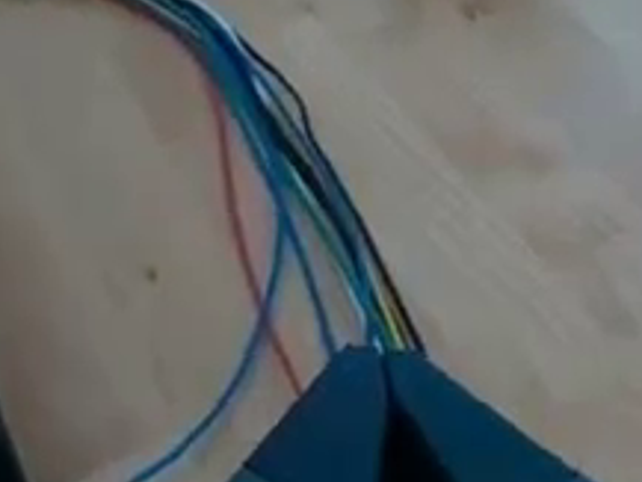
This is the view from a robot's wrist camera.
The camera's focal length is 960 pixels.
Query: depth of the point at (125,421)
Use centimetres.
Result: 29.9 centimetres
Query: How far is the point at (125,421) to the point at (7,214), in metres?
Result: 0.106 metres
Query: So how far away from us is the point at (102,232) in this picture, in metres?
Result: 0.351 metres
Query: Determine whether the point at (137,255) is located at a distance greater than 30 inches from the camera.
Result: no
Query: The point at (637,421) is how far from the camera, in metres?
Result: 0.289 metres
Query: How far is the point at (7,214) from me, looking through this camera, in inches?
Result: 14.1 inches
